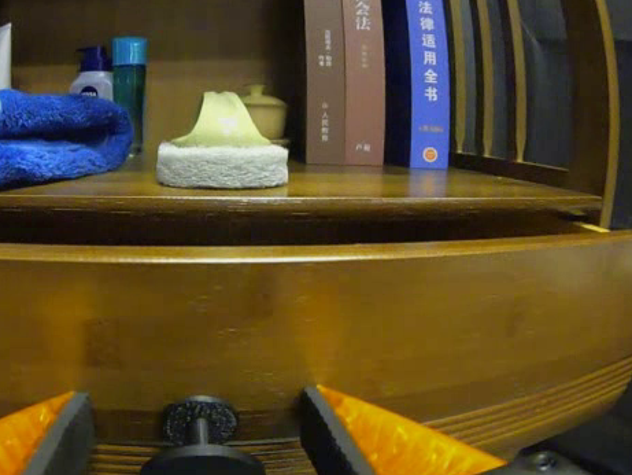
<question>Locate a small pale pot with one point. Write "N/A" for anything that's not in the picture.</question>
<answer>[263, 110]</answer>
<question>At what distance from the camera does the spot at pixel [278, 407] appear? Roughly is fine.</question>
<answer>approximately 148 millimeters</answer>
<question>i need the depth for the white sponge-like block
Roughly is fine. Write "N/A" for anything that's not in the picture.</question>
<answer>approximately 221 millimeters</answer>
